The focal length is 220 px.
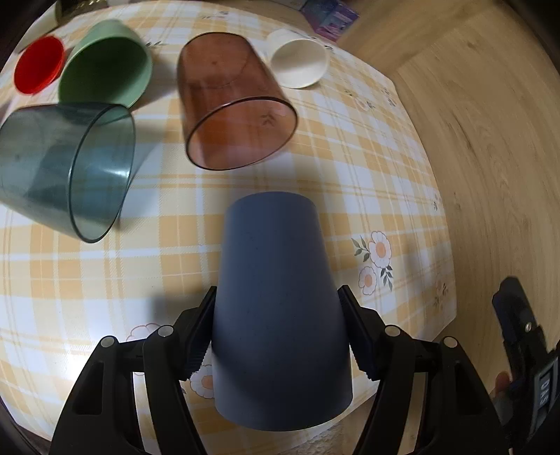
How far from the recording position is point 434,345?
0.066 meters

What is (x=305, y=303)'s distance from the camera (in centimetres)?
8.3

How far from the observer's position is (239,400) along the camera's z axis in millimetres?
65

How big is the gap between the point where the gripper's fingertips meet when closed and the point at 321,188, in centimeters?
9.9

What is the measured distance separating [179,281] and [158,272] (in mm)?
14

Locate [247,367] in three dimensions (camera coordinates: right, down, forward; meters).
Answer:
(-0.012, 0.051, 0.070)

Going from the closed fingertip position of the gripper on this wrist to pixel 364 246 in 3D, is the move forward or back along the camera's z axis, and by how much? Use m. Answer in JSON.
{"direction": "forward", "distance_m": 0.063}

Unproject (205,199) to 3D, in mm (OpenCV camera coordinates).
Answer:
(-48, -22, 136)

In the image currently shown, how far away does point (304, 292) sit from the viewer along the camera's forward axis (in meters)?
0.085

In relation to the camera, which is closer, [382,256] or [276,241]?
[276,241]

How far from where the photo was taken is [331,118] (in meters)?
0.221

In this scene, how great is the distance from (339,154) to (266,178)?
0.096 m

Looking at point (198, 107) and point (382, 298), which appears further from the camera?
point (382, 298)

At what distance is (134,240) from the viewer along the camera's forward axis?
4.32 inches

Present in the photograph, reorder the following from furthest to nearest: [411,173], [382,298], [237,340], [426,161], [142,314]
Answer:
[426,161] → [411,173] → [382,298] → [142,314] → [237,340]

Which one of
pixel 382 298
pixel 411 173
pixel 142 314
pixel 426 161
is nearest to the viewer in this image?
pixel 142 314

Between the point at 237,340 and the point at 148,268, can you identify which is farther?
the point at 148,268

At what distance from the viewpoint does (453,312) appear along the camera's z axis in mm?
282

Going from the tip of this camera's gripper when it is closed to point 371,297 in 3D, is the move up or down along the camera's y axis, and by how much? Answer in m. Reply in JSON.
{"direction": "down", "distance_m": 0.026}

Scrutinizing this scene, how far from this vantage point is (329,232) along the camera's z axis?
177 millimetres

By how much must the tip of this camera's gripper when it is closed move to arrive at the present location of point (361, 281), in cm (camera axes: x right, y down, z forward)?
(7.6, 1.0, 5.2)

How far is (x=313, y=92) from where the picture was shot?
22.2 centimetres

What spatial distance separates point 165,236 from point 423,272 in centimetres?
29.8

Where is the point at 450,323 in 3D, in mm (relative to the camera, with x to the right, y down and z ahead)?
(313, 165, 273)

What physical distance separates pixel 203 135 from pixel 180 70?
0.055 metres

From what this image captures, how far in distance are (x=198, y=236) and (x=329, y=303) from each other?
0.287ft

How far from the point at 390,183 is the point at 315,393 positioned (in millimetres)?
252
